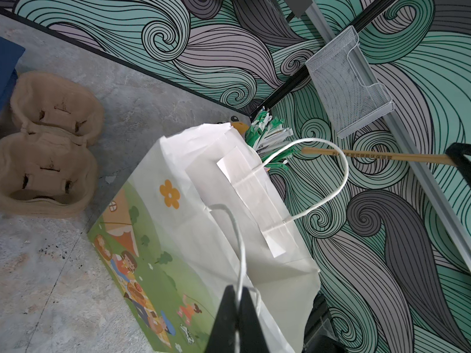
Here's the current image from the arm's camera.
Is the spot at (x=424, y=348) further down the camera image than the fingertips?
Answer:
yes
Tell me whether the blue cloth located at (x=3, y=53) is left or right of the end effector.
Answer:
left
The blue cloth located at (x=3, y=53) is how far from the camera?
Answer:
about 10.9 inches
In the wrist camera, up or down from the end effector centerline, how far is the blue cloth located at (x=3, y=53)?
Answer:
4.5 inches up
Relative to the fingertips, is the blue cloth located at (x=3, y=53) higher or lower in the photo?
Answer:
higher
